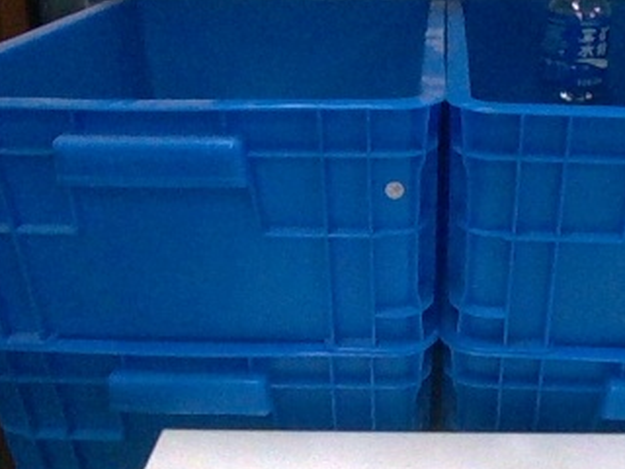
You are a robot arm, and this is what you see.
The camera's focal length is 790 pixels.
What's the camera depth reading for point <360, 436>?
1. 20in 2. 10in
1.
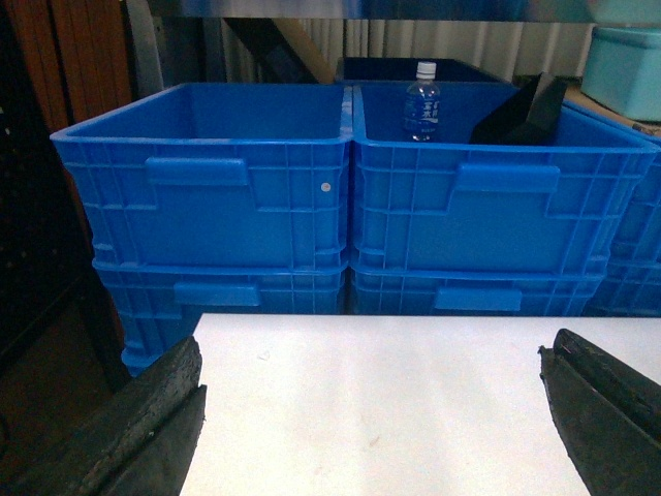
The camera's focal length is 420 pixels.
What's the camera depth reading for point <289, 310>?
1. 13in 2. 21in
2.
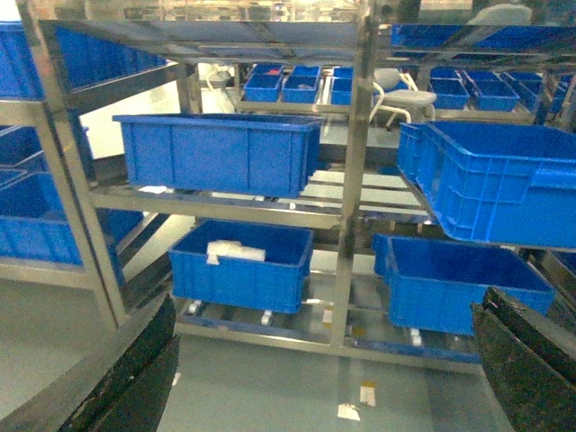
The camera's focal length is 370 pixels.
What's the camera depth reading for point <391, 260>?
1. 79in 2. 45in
2.
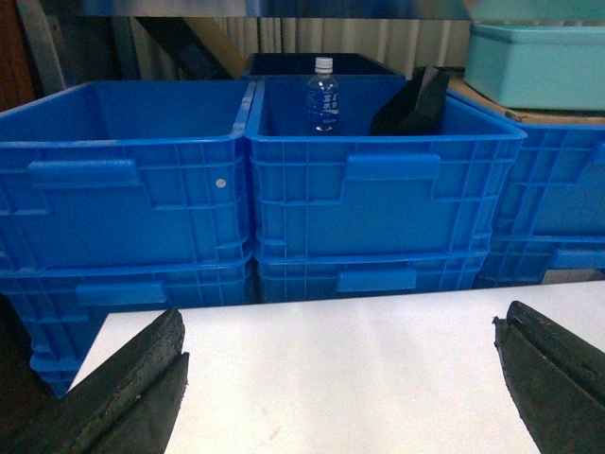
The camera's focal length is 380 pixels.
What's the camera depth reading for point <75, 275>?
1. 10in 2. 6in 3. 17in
3.
